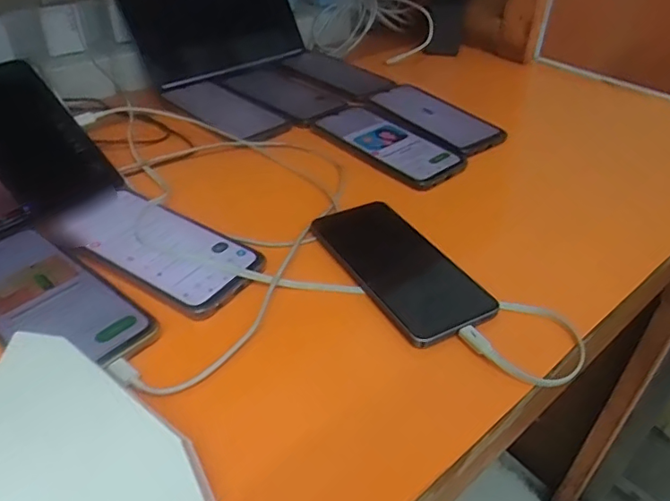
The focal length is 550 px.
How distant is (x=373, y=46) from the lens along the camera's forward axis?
2.960 ft

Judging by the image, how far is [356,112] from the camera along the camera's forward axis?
0.628m

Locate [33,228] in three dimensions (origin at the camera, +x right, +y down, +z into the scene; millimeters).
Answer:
(-246, -18, 447)

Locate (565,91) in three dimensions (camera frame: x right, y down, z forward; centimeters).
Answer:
(35.3, -24.3, 83.8)

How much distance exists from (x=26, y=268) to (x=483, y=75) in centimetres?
73.9

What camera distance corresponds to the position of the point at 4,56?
0.611 metres

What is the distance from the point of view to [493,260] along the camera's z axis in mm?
1394

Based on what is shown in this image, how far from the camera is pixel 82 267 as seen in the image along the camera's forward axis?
1.360 feet

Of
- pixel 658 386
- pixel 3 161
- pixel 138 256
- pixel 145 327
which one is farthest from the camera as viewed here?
pixel 658 386

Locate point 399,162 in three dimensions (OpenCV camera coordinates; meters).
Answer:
(0.066, -0.090, 0.558)

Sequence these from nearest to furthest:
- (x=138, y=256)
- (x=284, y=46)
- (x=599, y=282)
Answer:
(x=138, y=256)
(x=284, y=46)
(x=599, y=282)

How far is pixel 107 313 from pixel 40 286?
61mm

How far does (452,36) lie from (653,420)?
83.4 cm

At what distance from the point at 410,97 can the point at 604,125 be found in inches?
14.45

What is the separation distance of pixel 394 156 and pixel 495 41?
1.396 ft

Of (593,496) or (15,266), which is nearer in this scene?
(15,266)

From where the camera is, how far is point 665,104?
0.700 meters

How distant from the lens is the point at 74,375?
316 millimetres

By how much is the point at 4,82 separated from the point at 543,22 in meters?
0.702

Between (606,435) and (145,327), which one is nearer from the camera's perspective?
(145,327)

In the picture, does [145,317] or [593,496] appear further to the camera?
[593,496]

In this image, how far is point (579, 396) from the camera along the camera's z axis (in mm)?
960

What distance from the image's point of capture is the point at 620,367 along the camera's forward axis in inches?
35.11
